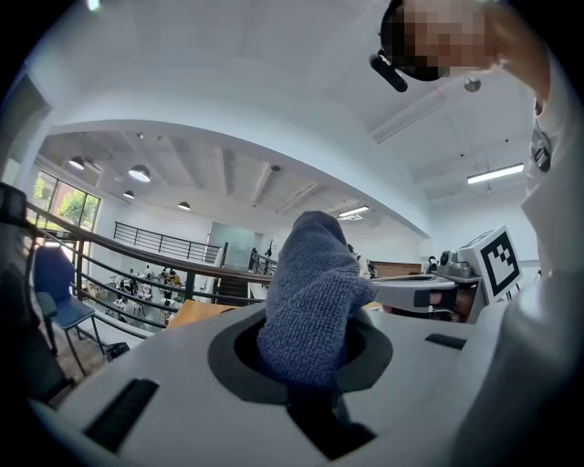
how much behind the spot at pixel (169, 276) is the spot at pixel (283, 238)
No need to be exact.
~2.7 meters
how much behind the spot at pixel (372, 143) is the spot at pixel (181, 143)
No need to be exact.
~0.7 meters
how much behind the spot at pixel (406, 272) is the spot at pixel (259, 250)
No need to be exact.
~3.1 meters
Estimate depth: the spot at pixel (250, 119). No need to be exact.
~1.1 meters
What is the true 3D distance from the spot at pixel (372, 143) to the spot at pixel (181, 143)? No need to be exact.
~4.4 meters
